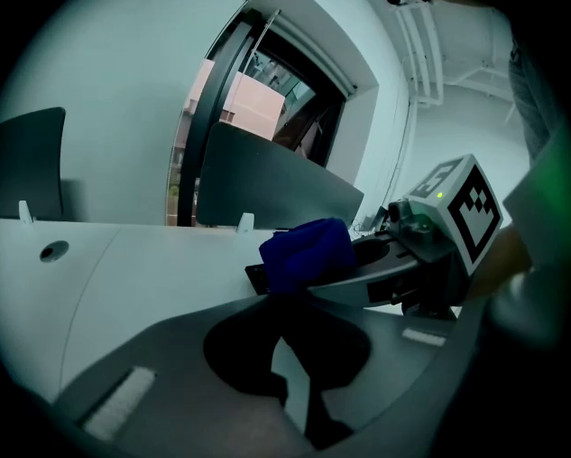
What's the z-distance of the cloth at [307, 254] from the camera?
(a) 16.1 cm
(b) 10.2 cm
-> b
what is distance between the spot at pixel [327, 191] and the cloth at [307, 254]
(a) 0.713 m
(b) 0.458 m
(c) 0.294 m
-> b
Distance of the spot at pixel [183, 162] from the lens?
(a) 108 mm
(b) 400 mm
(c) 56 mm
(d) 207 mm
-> b
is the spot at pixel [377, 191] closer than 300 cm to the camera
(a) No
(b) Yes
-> b
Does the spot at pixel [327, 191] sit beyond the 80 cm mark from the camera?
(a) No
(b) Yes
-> a
